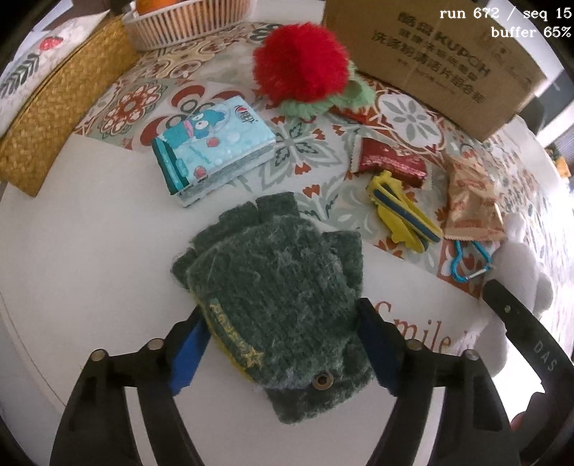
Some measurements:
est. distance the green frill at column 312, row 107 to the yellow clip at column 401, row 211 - 0.099 metres
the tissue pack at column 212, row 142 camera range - 0.116 metres
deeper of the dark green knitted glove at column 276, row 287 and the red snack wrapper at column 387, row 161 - The red snack wrapper
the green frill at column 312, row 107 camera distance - 0.140 metres
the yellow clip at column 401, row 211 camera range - 0.111 metres
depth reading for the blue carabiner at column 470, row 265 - 0.136 metres
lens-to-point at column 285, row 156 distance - 0.147 metres
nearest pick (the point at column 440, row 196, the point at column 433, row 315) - The point at column 433, row 315
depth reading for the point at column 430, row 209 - 0.145 metres
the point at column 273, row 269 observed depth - 0.097 metres
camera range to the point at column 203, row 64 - 0.175 metres
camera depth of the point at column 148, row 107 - 0.157 metres
